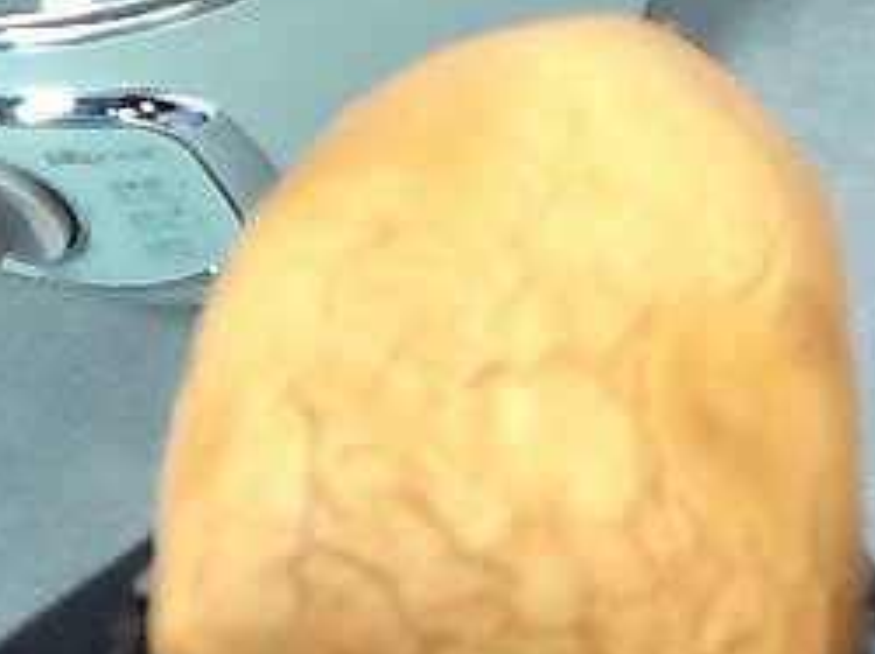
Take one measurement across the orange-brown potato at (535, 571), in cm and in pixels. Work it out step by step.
Physical size ≈ 4.5 cm
Opposite edges: (159, 553), (858, 588)
Size in the image = √((858 − 159)² + (588 − 553)²) = 700 px
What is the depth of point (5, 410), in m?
0.444
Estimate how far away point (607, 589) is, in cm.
9.1
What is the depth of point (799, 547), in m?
0.098
